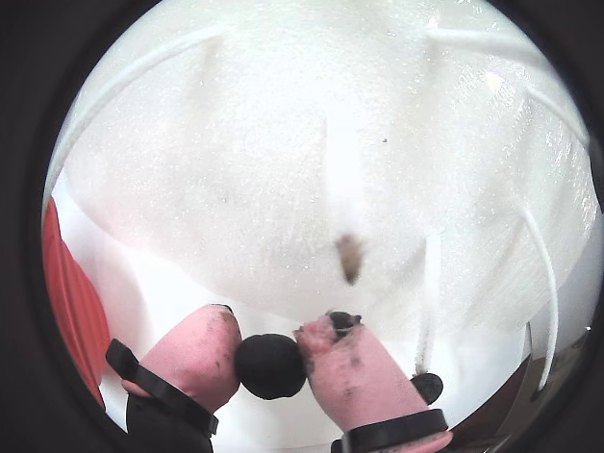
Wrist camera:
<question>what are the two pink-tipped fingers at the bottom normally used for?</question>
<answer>They're normally used for gripping and picking up objects.</answer>
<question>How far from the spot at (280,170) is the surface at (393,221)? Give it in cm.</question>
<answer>~5.3 centimetres.</answer>
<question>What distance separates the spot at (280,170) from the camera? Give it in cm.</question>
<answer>~14.0 centimetres.</answer>
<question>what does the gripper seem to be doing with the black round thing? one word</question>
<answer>Grasping</answer>
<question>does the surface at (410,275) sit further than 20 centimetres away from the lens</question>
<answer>No.</answer>
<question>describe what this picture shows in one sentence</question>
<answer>Two worn pink gripper fingers are on either side of a round black object, in front of a shiny white translucent surface with white cord-like strips, with something red at the left edge.</answer>
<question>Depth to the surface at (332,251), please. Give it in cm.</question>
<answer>~14.4 centimetres.</answer>
